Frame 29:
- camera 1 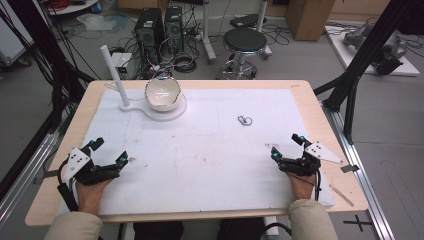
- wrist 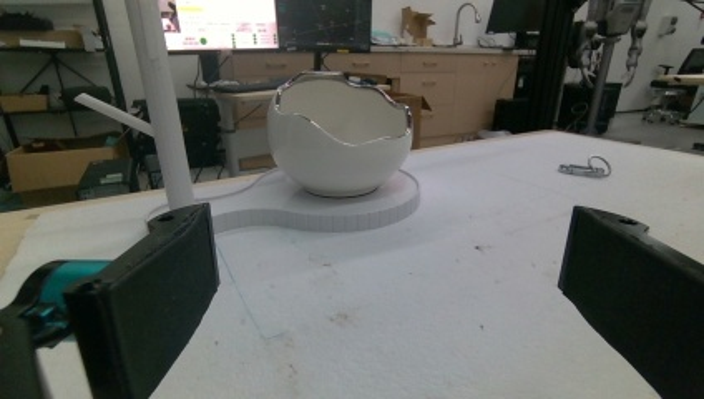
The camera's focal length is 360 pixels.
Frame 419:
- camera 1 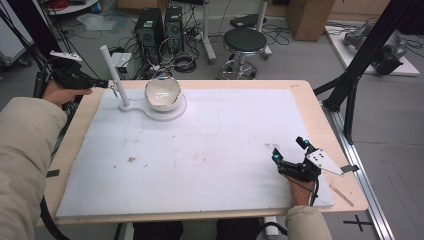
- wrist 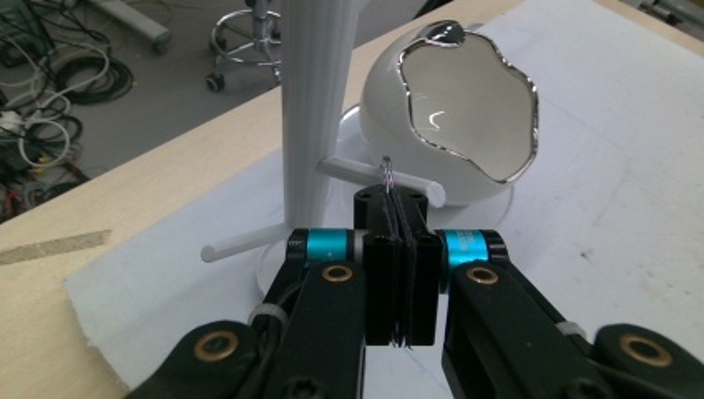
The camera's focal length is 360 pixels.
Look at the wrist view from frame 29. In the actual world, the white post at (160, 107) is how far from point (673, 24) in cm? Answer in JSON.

{"result_cm": 564.5}

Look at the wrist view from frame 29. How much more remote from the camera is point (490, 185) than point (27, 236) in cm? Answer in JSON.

{"result_cm": 12.4}

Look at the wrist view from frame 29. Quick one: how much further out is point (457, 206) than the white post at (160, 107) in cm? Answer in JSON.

{"result_cm": 9.1}

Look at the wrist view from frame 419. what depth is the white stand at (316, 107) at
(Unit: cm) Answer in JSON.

{"result_cm": 11.3}

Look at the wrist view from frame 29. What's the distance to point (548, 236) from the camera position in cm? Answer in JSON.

{"result_cm": 29.2}

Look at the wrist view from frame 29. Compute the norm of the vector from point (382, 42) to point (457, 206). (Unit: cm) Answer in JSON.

{"result_cm": 273.8}

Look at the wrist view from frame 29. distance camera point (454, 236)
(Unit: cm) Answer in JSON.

{"result_cm": 29.1}

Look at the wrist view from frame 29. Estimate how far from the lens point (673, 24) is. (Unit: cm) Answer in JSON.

{"result_cm": 403.1}

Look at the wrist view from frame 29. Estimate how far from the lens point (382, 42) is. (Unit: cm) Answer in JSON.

{"result_cm": 279.3}

